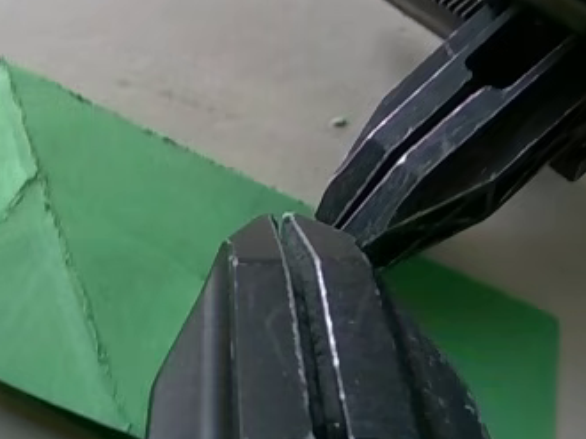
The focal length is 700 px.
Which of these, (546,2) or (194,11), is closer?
(546,2)

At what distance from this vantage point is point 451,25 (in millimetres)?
178

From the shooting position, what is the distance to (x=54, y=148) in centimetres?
14.8

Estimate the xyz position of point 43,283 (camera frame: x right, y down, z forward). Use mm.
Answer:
(-46, 12, 126)

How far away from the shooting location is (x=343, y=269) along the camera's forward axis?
0.244ft

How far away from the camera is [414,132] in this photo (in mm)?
142

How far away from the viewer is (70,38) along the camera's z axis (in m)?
0.18

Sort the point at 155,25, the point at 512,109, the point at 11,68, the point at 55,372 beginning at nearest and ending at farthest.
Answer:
the point at 55,372 → the point at 512,109 → the point at 11,68 → the point at 155,25

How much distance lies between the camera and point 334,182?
148mm

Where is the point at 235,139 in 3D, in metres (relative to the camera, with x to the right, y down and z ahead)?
(-0.014, -0.019, 0.168)

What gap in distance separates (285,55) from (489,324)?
0.09m

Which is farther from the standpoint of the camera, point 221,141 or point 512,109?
point 221,141

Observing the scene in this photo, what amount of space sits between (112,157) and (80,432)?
6.0 cm

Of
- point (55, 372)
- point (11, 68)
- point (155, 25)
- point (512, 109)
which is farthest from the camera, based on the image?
point (155, 25)

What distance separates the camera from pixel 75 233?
0.13 m

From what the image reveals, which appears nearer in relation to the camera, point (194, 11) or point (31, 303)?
point (31, 303)

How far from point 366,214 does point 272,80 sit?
61 mm

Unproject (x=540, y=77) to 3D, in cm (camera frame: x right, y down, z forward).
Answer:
(4.9, -2.8, 14.2)

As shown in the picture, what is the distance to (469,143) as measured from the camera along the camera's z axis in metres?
0.14

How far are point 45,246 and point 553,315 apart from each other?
0.360 feet

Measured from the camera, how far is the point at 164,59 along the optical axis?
0.18 m
